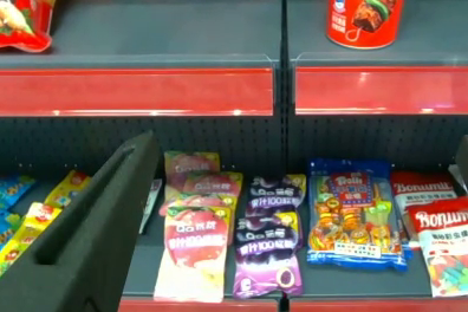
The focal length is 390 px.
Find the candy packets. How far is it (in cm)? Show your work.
Pixel: (352, 212)
Opposite edges: (311, 212), (397, 215)
Size in the image = sqrt((397 - 311)^2 + (215 - 212)^2) = 86 px
Actual size ≈ 15.4 cm
Depth = focal length * actual size / size in the image = 390 * 15.4 / 86 = 69.8 cm
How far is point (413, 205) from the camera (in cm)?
69.7
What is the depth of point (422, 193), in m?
0.731
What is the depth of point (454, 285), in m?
0.610
